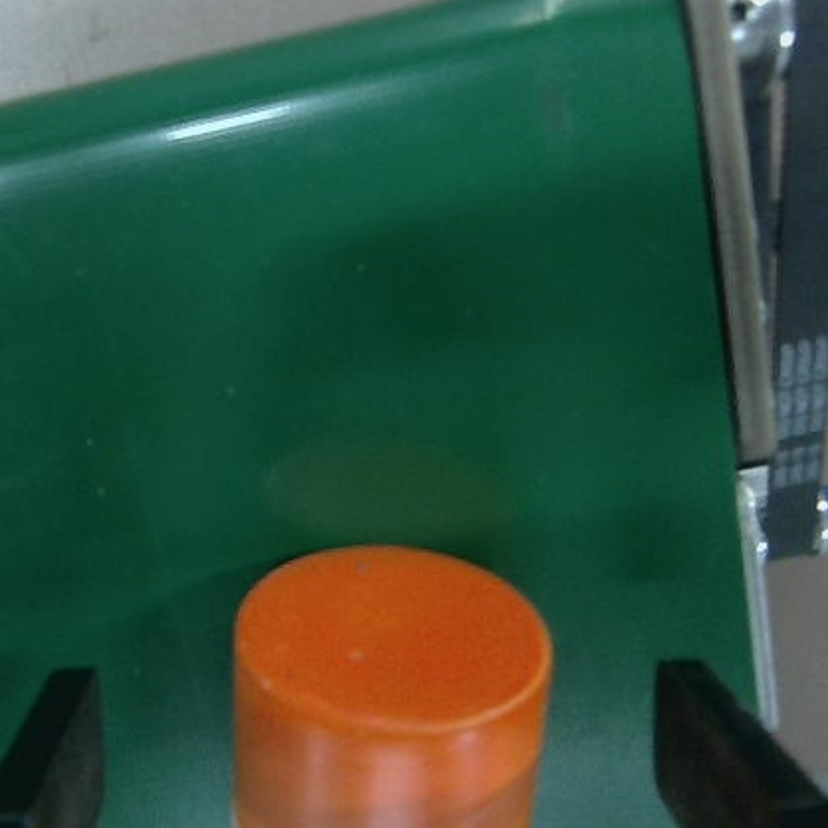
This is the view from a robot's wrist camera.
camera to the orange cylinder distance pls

129 mm

